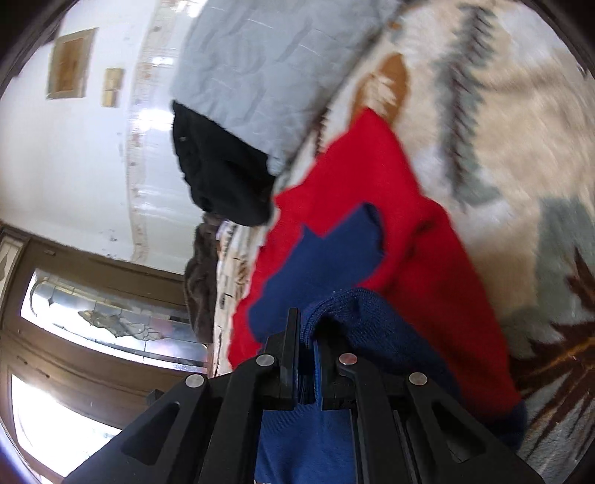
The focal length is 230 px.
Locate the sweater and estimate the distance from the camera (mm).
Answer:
[391,209], 144 mm

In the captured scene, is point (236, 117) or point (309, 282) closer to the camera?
point (309, 282)

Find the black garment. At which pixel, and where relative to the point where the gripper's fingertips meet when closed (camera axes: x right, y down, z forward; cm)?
(219,175), offset (-16.8, -19.9, 30.0)

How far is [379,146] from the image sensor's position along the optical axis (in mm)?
169

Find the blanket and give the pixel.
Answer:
[502,112]

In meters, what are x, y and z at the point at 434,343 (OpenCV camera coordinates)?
(0.071, 0.047, 0.101)

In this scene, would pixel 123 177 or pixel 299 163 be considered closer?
pixel 299 163

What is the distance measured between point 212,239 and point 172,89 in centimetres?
52.8

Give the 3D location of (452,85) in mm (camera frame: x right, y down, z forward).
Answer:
(115, -129, 109)

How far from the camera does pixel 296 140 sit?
36.2 cm

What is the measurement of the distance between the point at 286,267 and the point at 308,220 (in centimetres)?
5.9

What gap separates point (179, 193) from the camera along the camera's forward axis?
36.61 inches

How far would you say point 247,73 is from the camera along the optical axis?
292 millimetres

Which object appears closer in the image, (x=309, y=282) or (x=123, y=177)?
(x=309, y=282)

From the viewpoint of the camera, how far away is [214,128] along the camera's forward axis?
0.407 metres

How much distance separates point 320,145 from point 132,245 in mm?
1341

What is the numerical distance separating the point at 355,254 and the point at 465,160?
0.101 m

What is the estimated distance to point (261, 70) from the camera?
0.282 meters

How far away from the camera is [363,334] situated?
96 millimetres

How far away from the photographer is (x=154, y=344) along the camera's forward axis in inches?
38.33
